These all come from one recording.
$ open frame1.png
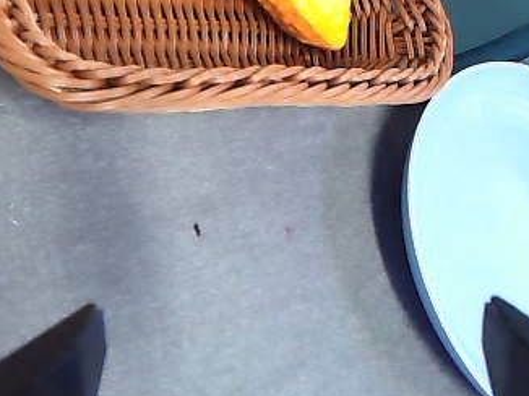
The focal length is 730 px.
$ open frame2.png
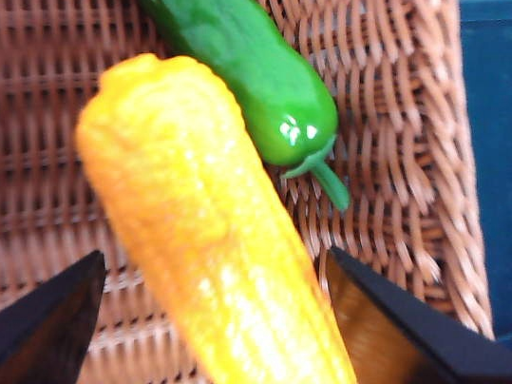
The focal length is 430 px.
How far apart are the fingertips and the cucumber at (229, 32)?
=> 7.0 centimeters
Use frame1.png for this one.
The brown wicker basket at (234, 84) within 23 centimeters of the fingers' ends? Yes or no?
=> Yes
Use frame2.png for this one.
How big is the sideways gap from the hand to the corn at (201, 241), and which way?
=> Left 0.5 centimeters
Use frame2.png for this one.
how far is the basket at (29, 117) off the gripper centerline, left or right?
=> Left 6.5 centimeters
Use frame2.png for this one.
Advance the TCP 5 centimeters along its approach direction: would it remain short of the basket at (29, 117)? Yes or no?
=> No
